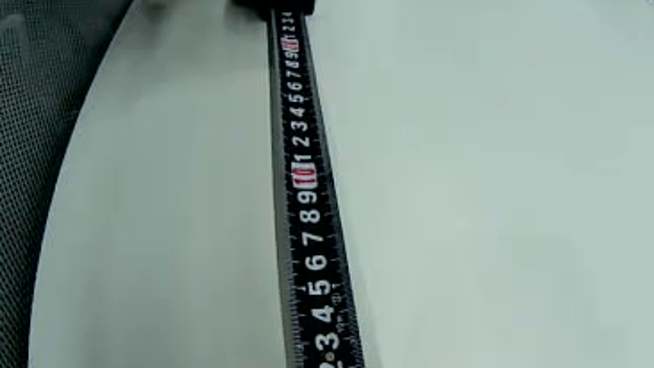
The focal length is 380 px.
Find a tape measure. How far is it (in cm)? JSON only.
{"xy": [326, 354], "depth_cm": 12.1}
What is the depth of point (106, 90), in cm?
22.1
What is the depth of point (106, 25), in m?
0.27
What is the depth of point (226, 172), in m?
0.18
